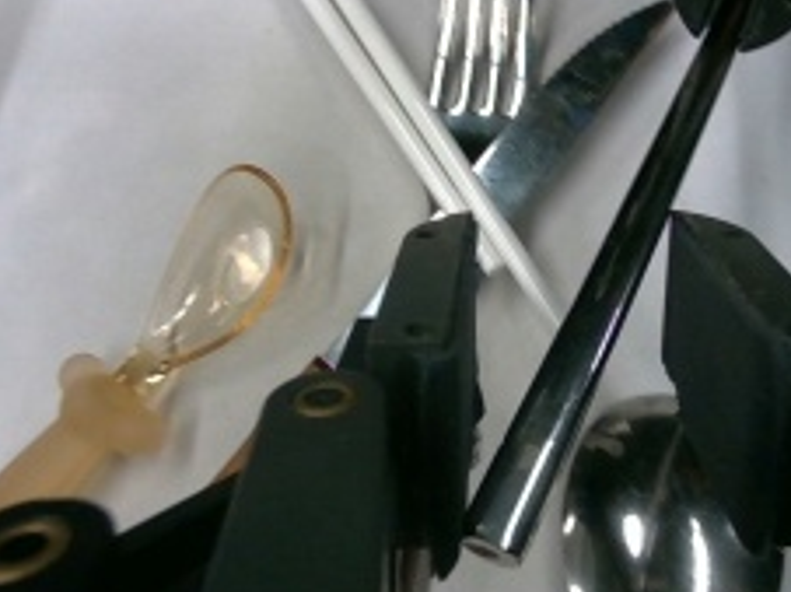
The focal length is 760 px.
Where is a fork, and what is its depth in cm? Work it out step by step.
Location: (477, 89)
Endpoints: (440, 33), (530, 43)
Size in the image = √((530 - 440)² + (43 - 33)²) = 91 px
Real size ≈ 2.2 cm
Distance from the camera = focal length · real size / size in the image = 760 · 2.2 / 91 = 18.4 cm
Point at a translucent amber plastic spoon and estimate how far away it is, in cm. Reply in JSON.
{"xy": [236, 246], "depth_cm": 16.5}
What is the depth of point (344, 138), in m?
0.17
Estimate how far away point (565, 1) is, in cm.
18.2
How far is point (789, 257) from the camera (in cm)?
15.2
